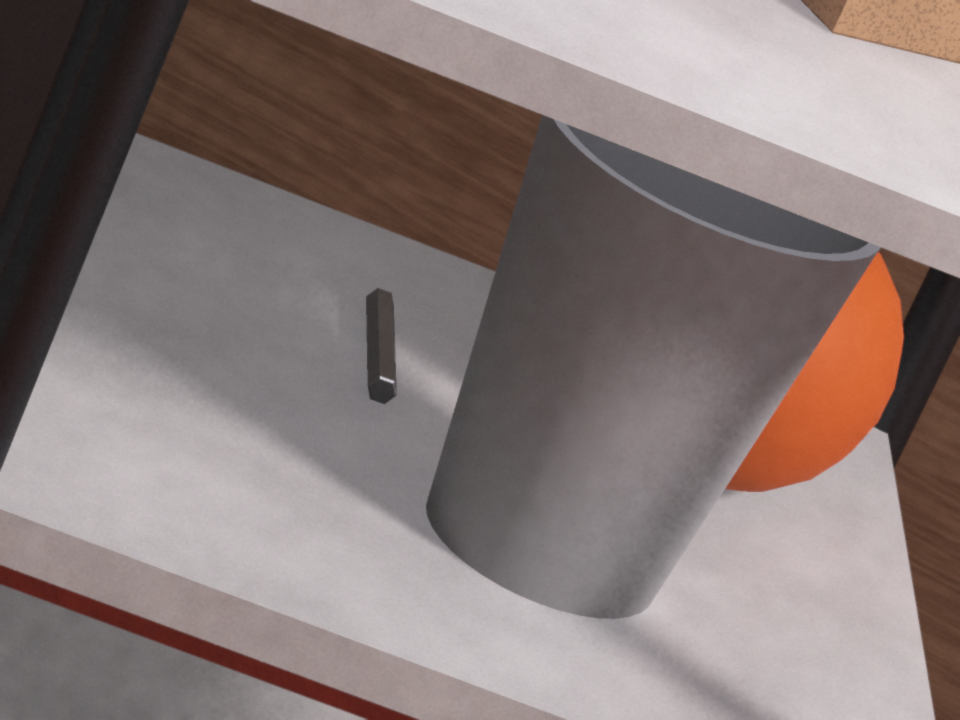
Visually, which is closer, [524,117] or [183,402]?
[183,402]

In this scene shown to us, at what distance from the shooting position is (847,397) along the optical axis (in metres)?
1.046

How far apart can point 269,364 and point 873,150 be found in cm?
19.7

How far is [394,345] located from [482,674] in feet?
0.495

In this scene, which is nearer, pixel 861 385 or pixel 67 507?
pixel 67 507

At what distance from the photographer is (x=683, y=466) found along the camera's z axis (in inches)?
38.01

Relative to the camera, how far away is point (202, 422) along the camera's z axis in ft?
3.268

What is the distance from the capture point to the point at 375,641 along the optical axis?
0.932 meters

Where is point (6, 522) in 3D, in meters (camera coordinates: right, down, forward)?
(-0.102, 0.035, 0.919)

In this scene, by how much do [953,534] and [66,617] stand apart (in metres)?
2.486

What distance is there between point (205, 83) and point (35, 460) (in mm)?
2842

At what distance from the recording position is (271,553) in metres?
0.950

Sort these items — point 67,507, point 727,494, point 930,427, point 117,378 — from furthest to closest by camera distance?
point 930,427, point 727,494, point 117,378, point 67,507

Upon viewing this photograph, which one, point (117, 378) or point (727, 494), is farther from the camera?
point (727, 494)

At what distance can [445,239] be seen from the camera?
3724mm

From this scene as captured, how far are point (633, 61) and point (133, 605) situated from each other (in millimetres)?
161

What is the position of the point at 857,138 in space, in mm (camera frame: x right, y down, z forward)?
(80, -47, 906)

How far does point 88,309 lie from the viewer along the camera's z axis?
3.369 feet

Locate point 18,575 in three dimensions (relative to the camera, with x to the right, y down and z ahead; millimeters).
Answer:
(-393, 183, 3638)

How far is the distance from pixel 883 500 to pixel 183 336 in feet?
0.657

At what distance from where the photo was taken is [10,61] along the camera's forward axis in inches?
128.89

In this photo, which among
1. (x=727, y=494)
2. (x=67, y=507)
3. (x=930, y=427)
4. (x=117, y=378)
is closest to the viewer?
(x=67, y=507)

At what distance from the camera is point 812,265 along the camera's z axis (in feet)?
3.087
